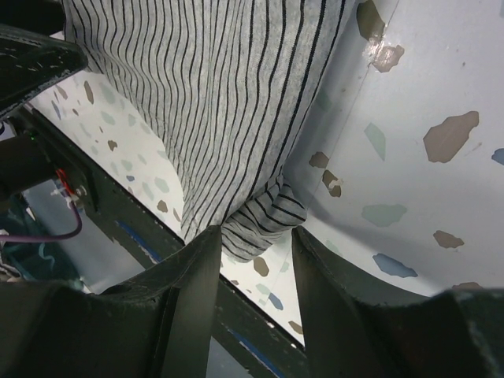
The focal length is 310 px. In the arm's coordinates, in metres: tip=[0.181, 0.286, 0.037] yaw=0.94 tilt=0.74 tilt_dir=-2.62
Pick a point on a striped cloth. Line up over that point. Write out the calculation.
Striped cloth: pixel (221, 75)
Spot straight below the gripper: (261, 226)
Error right in the image ≈ -0.028 m
Error up in the image ≈ 0.067 m
Image right, in the arm's axes = (cos(yaw), sin(yaw)) = (cos(0.94), sin(0.94)) = (0.590, 0.808)
Image up, in the arm's axes = (-sin(yaw), cos(yaw)) = (-0.808, 0.590)
Move = error right · image right + error up · image up = -0.028 · (0.590, 0.808) + 0.067 · (-0.808, 0.590) = (-0.071, 0.017) m
Target = tip + move = (0.181, 0.286) + (-0.071, 0.017) = (0.110, 0.303) m
Length of the move = √((-0.071)² + 0.017²) = 0.073 m
Lined up to begin with (within 0.02 m)? 0.073 ≥ 0.02, so no
